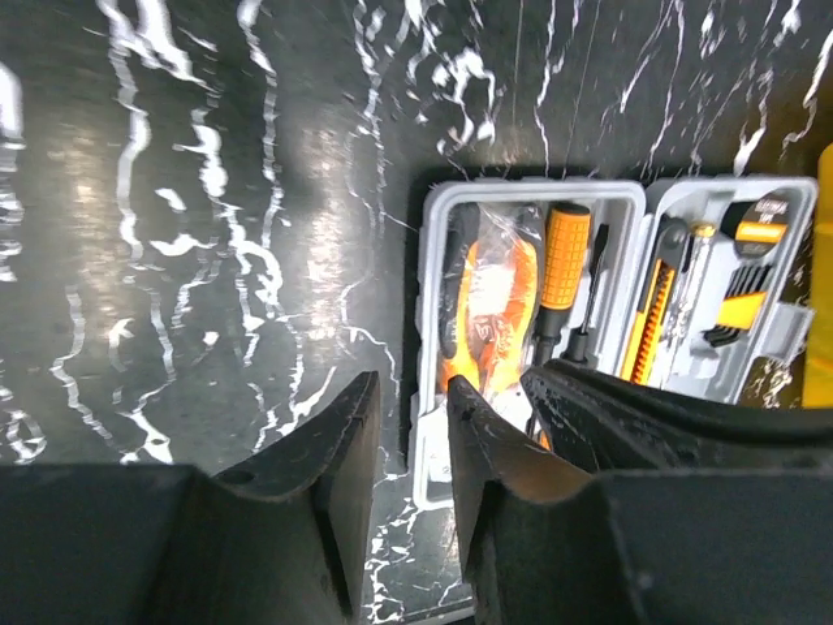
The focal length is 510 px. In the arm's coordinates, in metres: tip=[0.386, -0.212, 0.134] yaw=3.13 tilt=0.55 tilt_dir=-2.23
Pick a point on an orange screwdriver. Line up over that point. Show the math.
Orange screwdriver: at (568, 228)
Where the gripper would land: (332, 261)
Offset right in the picture ≈ 0.117 m
Offset up in the picture ≈ 0.013 m
Picture right, in the arm's axes = (cos(yaw), sin(yaw)) = (cos(3.13), sin(3.13)) = (-1.000, 0.012)
Picture up, in the arm's axes = (-sin(yaw), cos(yaw)) = (-0.012, -1.000)
Move = offset right × picture right + offset up × picture up = 0.117 × (-1.000, 0.012) + 0.013 × (-0.012, -1.000) = (-0.117, -0.012) m
New position = tip + move = (0.386, -0.212) + (-0.117, -0.012) = (0.269, -0.224) m
Distance to move = √((-0.117)² + (-0.012)²) = 0.118 m
Already lined up (within 0.02 m)? 0.118 ≥ 0.02, so no
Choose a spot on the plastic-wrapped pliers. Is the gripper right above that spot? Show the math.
Plastic-wrapped pliers: at (490, 371)
Where the gripper would land: (332, 261)
Offset right in the picture ≈ 0.079 m
Offset up in the picture ≈ -0.064 m
Picture right, in the arm's axes = (cos(yaw), sin(yaw)) = (cos(3.13), sin(3.13)) = (-1.000, 0.012)
Picture up, in the arm's axes = (-sin(yaw), cos(yaw)) = (-0.012, -1.000)
Move = offset right × picture right + offset up × picture up = 0.079 × (-1.000, 0.012) + (-0.064) × (-0.012, -1.000) = (-0.078, 0.065) m
New position = tip + move = (0.386, -0.212) + (-0.078, 0.065) = (0.308, -0.147) m
Distance to move = √((-0.078)² + 0.065²) = 0.102 m
Lined up (within 0.02 m)? 0.102 ≥ 0.02, so no
